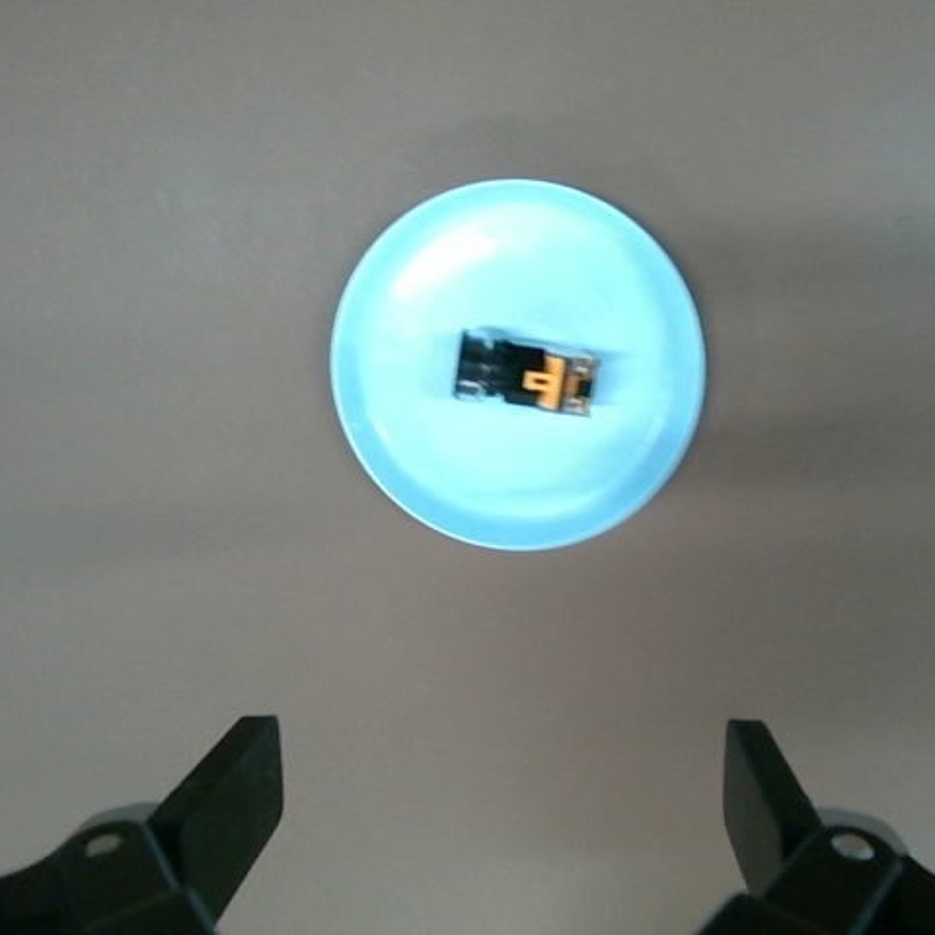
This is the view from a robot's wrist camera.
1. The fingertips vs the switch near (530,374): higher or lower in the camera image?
Lower.
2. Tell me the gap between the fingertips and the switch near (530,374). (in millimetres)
221 millimetres.
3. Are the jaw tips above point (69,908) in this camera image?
Yes.
